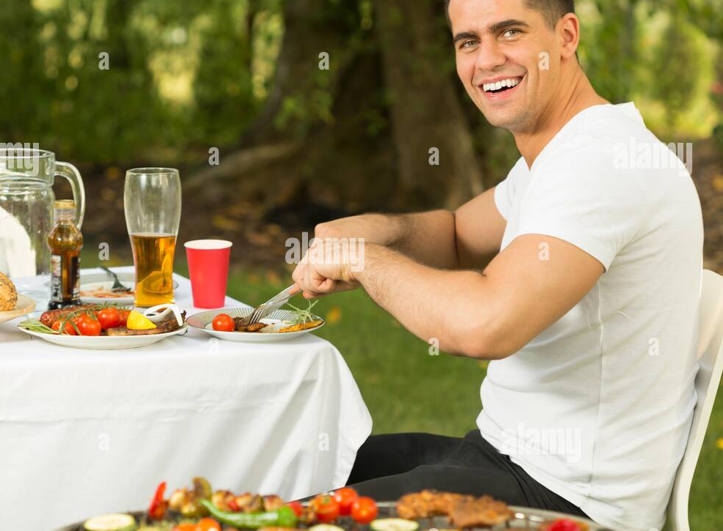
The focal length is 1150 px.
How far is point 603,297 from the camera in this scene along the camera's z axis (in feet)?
7.39

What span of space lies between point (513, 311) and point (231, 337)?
2.16 ft

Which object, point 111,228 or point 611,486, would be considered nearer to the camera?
point 611,486

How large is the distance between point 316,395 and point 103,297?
72cm

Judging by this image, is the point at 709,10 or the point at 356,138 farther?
the point at 356,138

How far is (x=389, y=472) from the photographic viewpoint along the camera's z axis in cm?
266

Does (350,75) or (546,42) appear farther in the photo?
(350,75)

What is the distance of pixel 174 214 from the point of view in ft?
8.97

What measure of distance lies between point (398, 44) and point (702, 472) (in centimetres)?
474

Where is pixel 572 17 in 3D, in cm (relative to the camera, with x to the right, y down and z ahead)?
(46, -54, 253)

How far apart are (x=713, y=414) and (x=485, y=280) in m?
4.09

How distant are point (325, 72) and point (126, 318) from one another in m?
7.00

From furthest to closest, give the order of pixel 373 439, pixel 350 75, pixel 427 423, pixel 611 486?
pixel 350 75, pixel 427 423, pixel 373 439, pixel 611 486

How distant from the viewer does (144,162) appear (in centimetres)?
1103

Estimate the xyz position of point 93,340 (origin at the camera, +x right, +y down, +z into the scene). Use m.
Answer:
(-0.53, 0.15, 2.24)

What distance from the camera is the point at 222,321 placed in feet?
8.02

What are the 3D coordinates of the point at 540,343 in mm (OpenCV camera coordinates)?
(363, 160, 2342)

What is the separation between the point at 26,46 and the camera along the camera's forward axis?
11098 millimetres

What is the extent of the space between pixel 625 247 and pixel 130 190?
1174 mm

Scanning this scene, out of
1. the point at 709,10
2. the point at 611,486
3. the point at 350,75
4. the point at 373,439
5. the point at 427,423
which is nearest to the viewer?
the point at 611,486

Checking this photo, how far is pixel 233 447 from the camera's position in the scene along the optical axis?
233 centimetres

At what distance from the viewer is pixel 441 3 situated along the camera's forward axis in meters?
8.91

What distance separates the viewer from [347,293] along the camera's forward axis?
8.23 meters
